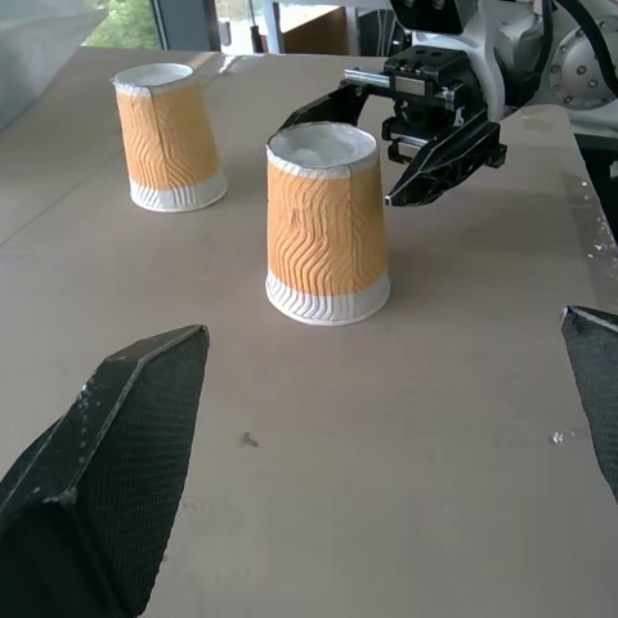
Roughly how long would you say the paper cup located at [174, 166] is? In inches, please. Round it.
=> 4
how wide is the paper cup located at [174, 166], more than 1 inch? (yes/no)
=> Yes
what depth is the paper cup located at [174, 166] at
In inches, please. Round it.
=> 14
